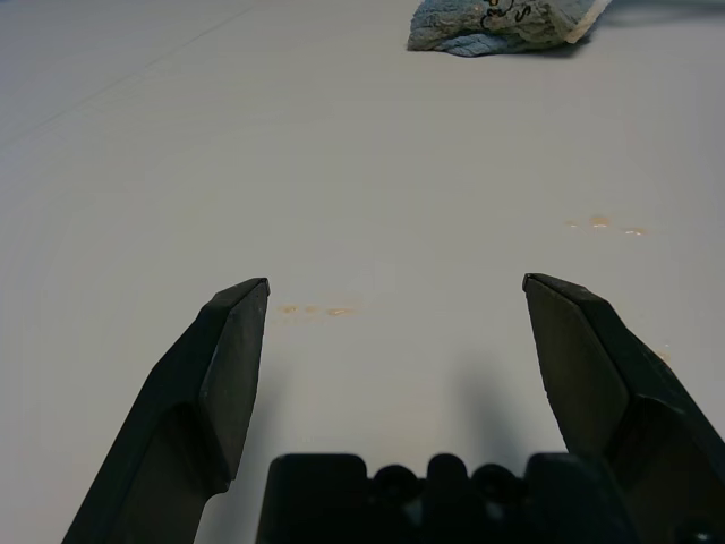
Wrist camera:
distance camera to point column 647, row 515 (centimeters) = 7.7
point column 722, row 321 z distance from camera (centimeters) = 17.4
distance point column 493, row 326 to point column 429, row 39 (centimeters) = 33.6
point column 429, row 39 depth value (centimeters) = 41.7
